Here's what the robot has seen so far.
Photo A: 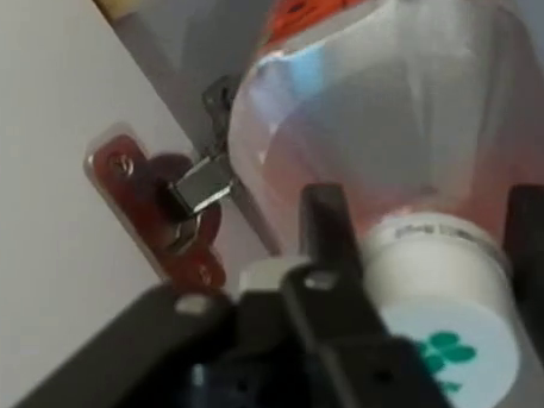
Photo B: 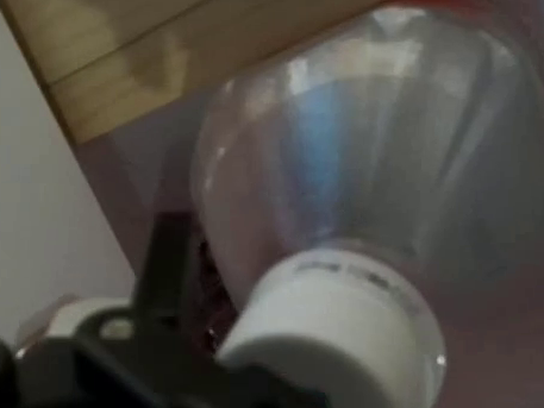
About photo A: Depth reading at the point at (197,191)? Approximately 293 mm.
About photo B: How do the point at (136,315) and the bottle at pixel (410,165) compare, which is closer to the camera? The point at (136,315) is the nearer one.
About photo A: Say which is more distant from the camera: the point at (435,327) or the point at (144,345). The point at (435,327) is further away.
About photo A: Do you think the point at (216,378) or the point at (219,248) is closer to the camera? The point at (216,378) is in front.
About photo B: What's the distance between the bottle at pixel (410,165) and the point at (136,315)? That's roughly 69 mm.
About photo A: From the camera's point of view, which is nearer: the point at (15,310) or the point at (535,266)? The point at (535,266), I think.
